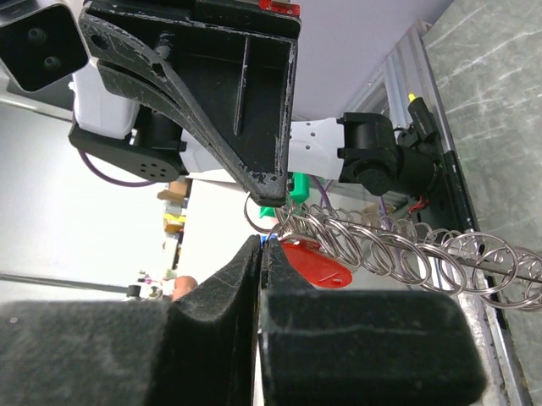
1. how much further back is the spot at pixel 497,257 compared to the spot at pixel 188,110
(Unit: cm) Round it. Leave out the unit.
19
2. What depth does the camera see the spot at pixel 434,170 at? (Unit: cm) Round it. Leave out the unit.
44
3. Depth of the spot at pixel 508,63 from the viewer? (Unit: cm) Round it. Leave out the unit.
39
4. How far does the camera sit from the spot at pixel 370,26? (Unit: cm) Round it. Leave out the unit.
59
5. Tell me the distance from the camera to the spot at pixel 166,204. (Unit: cm) Round it. Leave out the unit.
303
6. What's the range from the camera to the spot at pixel 508,386? (Unit: cm) Round it. Leave out the unit.
31
7. what is distance between the spot at pixel 370,26 and the spot at pixel 508,63
(Unit: cm) Round it. Leave out the unit.
27
